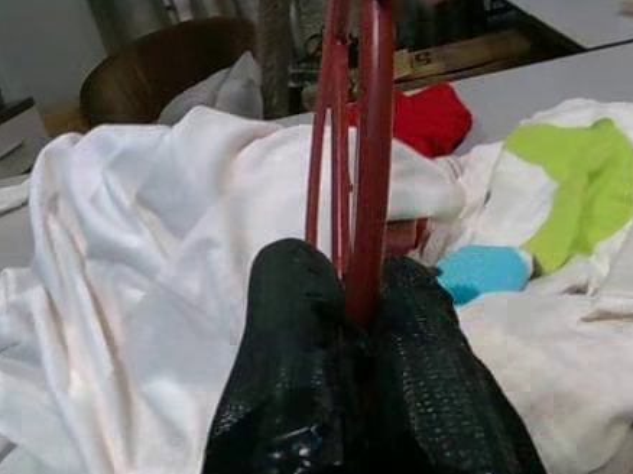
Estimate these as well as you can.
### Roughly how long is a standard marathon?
About 42.2 kilometres

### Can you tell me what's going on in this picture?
A gripper with two black textured fingers is held over a table strewn with crumpled cloths, mostly white with some red, lime green and blue, and a brown chair stands behind.

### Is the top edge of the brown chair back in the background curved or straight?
Curved

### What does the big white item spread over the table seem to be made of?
Soft fabric

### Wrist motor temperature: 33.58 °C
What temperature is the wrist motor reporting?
33.58 °C

### Compute the depth of the red rods at (360, 143) in camera coordinates. Use millimeters. Return JSON.
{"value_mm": 64}

